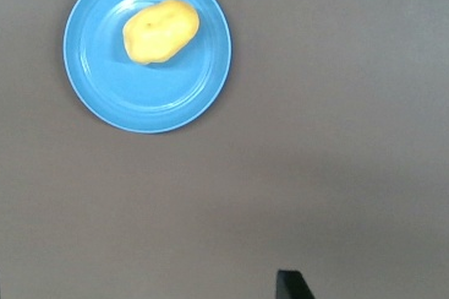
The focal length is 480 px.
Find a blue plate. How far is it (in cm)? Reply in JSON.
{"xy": [154, 97], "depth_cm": 58.6}
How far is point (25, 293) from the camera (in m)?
0.64
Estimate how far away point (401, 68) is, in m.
0.59
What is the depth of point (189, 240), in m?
0.63
